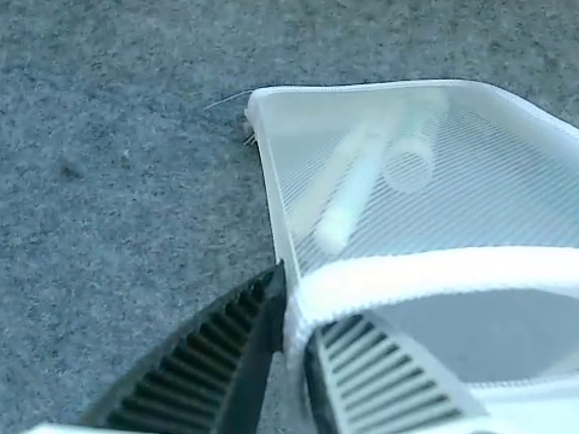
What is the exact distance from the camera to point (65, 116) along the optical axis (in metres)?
0.312

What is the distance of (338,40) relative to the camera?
311 millimetres

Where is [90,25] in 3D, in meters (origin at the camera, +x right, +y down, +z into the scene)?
(-0.118, -0.114, 0.325)

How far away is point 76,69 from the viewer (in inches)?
12.55

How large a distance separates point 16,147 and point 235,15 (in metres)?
0.146

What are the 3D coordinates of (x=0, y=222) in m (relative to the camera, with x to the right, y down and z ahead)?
(-0.156, 0.003, 0.300)

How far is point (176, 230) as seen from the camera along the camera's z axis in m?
0.291

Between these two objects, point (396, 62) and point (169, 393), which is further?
point (396, 62)

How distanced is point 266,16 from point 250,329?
0.252 metres

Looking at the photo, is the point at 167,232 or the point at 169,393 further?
the point at 167,232

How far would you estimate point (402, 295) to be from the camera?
0.302 feet

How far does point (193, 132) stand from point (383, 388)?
0.239 metres

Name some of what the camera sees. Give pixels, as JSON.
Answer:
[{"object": "white pen-like stick", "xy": [354, 185]}, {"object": "short pale tube", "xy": [412, 156]}]

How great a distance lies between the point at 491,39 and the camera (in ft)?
0.996

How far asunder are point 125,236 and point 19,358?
79 mm

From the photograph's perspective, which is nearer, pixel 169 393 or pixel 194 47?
pixel 169 393

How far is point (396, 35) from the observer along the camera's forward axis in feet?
1.012

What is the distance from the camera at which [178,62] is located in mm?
315
